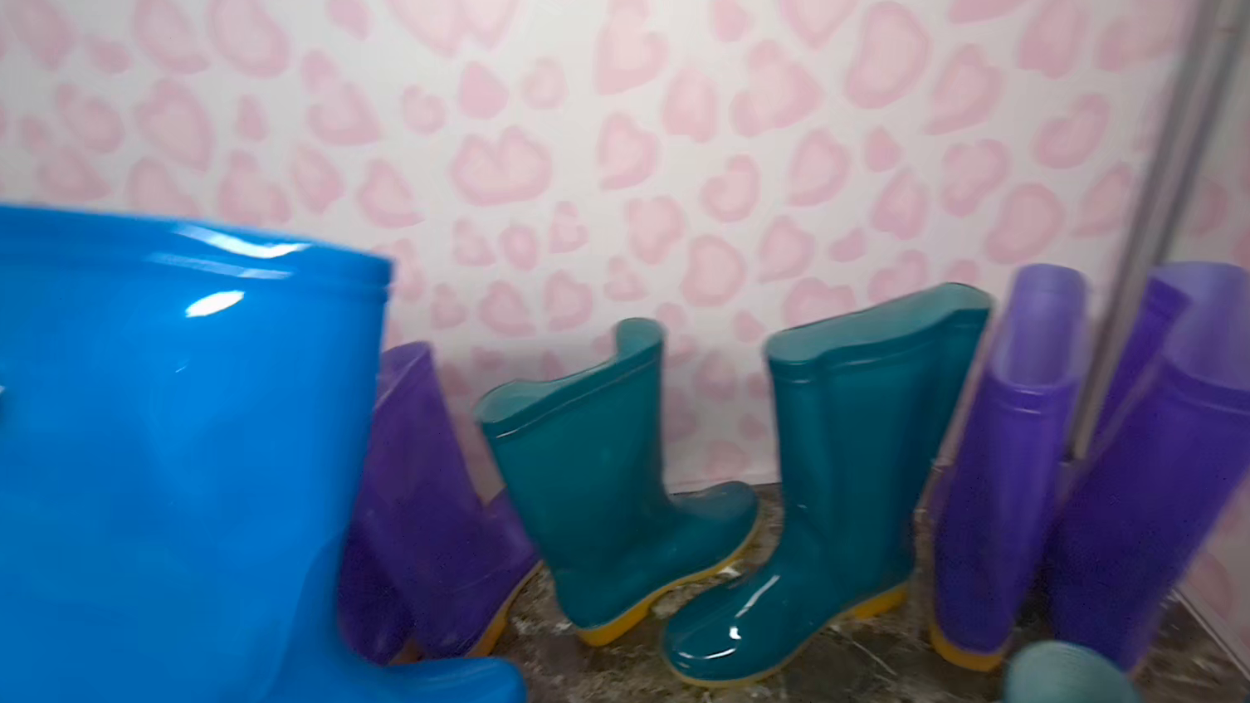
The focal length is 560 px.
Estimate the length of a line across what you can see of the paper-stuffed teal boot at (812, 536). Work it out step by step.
Physical span ~ 30.1 cm
Endpoints: (764, 674), (895, 299)
Span in pixels = sqrt((895 - 764)**2 + (674 - 299)**2) = 397 px
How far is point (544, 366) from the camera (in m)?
0.66
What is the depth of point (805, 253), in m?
0.57
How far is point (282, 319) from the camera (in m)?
0.22
